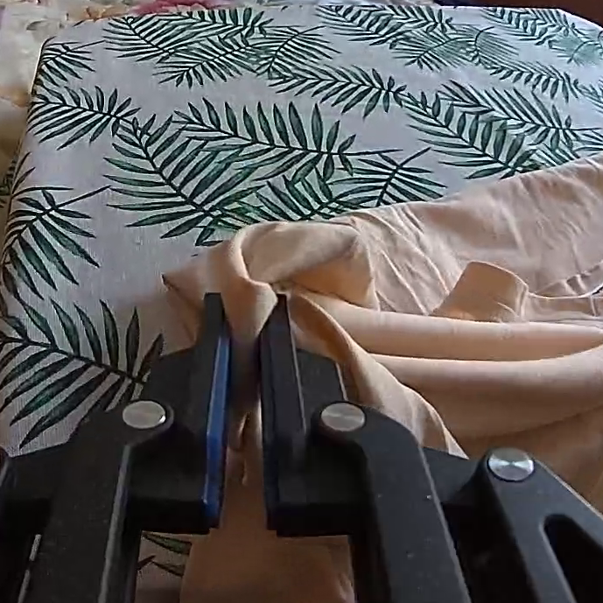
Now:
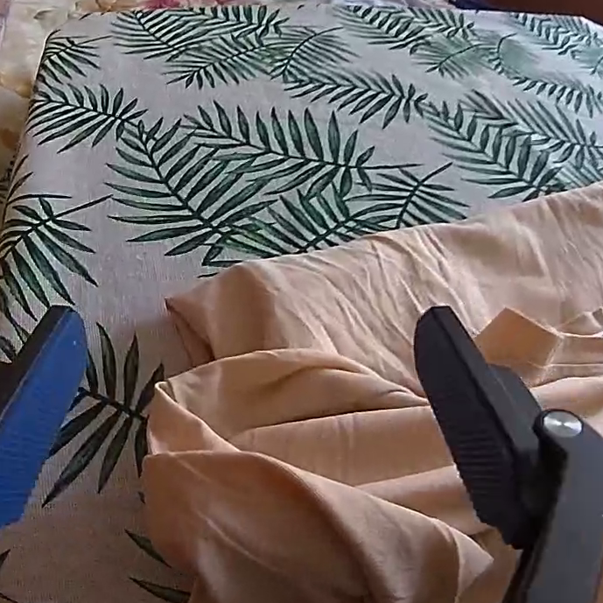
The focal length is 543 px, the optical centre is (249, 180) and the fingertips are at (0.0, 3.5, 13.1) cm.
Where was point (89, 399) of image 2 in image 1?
[94, 368]
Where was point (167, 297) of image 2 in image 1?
[164, 274]
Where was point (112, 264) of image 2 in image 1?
[112, 247]
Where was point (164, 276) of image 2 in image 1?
[161, 256]
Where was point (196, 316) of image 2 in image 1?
[190, 288]
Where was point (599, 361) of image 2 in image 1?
[573, 317]
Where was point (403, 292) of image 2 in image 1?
[383, 262]
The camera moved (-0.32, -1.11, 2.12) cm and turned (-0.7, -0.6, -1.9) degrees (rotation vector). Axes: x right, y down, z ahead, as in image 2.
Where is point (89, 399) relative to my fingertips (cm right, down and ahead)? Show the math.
Match in image 1: (94, 368)
Lens distortion: too large to triangulate
Depth ~ 19.4 cm
Right of the camera ~ -6.3 cm
Down from the camera ~ 8.6 cm
Offset = (right, down, depth) - fingertips = (-6.3, 8.6, 19.4) - (0.0, 3.5, 13.1) = (-6.3, 5.1, 6.3) cm
Between the fingers? no
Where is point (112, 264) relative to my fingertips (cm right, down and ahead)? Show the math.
Match in image 1: (112, 247)
Lens distortion: small
Without the rotation = (112, 247) rotated by (0.7, 0.6, 1.9) degrees = (116, 236)
Disparity in y = 236 - 264 = -28 px
Pixels from centre = 236 - 180 = 56 px
Depth = (focal length * move down - pixels from centre * move ahead) / disparity = (543 * (-1.11) - 56 * 2.12) / (-28) = (-602.73 - 118.72) / (-28) = -721.45 / (-28) = 25.8 cm
Right of the camera ~ -6.7 cm
Down from the camera ~ 4.2 cm
Offset = (right, down, depth) - fingertips = (-6.7, 4.2, 25.8) - (0.0, 3.5, 13.1) = (-6.7, 0.7, 12.7) cm
Between the fingers? no
